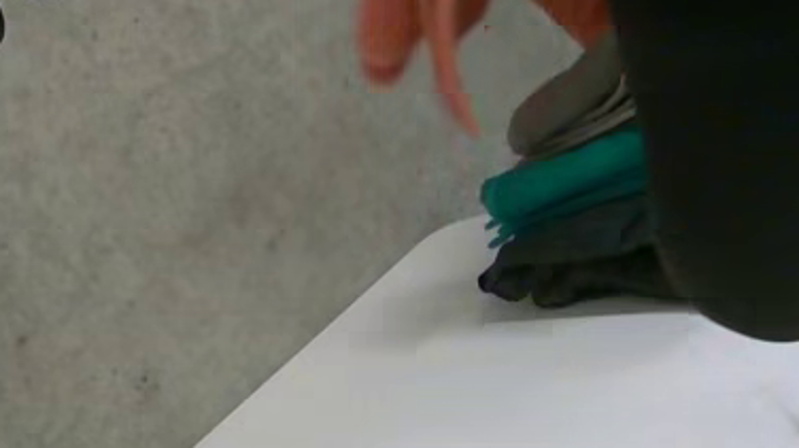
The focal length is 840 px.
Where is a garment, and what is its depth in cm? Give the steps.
Position in the image: (585, 100)
Edges: (556, 78), (587, 140)
Apparent size = √((587 - 556)² + (140 - 78)²) = 69 px
Actual size ≈ 5.4 cm
Distance from the camera = focal length × actual size / apparent size = 840 × 5.4 / 69 = 65.7 cm
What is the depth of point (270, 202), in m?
0.871
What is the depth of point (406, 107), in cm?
104.0
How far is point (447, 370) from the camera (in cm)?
63.4
